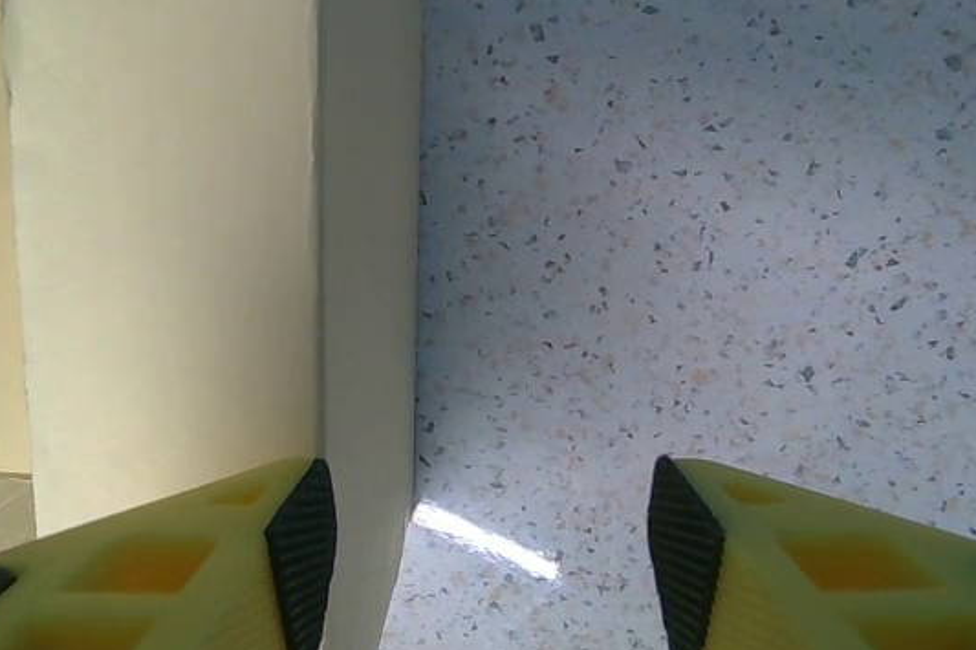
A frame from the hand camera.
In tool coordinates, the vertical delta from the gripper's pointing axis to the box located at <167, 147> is 4.1 cm up.
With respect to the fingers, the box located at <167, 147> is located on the left.
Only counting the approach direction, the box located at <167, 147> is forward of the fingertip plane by 1.7 cm.
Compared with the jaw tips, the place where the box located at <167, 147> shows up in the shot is higher.
